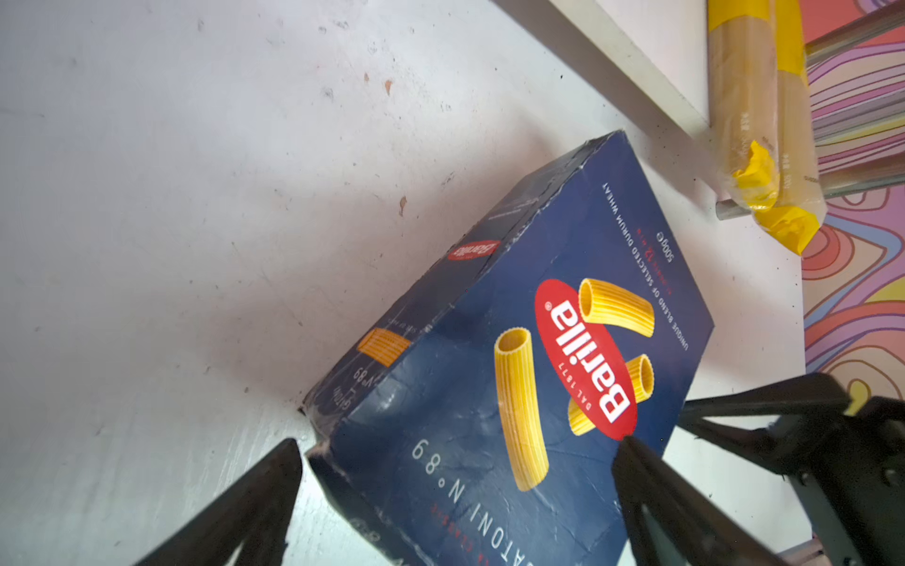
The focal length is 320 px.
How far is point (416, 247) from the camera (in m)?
0.182
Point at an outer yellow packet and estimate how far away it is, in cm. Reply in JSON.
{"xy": [740, 20], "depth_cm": 25.1}
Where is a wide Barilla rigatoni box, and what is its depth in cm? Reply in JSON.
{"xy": [535, 352], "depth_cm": 13.4}
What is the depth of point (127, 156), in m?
0.121
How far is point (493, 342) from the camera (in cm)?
12.2
